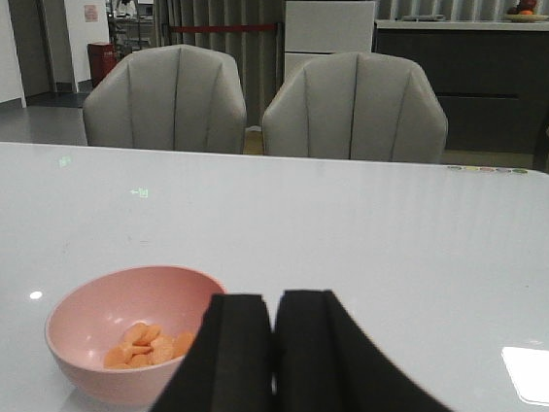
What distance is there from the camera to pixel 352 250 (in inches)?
22.79

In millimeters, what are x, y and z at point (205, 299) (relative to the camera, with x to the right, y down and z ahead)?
(-58, 79, 405)

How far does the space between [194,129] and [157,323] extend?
105.6 centimetres

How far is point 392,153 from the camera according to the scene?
1.288 m

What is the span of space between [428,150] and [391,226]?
24.79 inches

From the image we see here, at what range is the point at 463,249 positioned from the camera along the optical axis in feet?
1.923

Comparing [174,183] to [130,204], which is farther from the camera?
[174,183]

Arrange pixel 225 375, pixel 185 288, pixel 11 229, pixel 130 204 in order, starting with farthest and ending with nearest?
pixel 130 204 → pixel 11 229 → pixel 185 288 → pixel 225 375

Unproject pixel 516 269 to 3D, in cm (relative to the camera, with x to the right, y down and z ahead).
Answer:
(26.8, 7.0, 54.4)

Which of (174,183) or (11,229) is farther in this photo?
(174,183)

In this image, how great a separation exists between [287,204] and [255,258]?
170 mm

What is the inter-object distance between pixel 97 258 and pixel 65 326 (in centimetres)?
19.7

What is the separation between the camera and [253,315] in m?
0.101

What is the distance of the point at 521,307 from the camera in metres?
0.476

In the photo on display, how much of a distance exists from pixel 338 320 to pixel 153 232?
21.28 inches

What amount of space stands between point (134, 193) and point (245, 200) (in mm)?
175

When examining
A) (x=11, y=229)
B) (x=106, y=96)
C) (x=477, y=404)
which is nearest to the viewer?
(x=477, y=404)

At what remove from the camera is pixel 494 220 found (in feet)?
2.182

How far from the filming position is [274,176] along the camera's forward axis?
82.5cm

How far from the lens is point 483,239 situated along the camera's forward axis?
2.007 ft

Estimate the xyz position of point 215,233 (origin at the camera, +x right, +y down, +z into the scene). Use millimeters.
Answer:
(-76, 36, 615)

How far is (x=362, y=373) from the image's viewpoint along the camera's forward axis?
0.273 feet

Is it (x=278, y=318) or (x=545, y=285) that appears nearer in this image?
(x=278, y=318)
